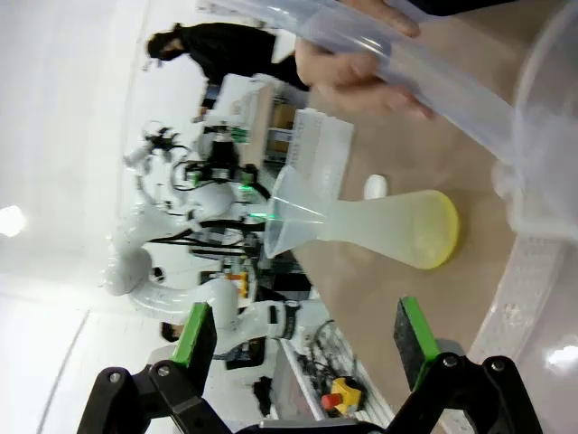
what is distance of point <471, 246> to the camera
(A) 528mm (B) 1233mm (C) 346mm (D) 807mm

C

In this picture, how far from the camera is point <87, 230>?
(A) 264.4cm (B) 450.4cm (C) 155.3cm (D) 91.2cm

B

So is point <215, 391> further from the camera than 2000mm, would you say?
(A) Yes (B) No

A

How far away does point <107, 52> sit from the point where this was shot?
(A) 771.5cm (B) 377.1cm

B

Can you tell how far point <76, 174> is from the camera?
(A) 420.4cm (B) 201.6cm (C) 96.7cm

A

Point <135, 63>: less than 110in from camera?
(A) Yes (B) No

B

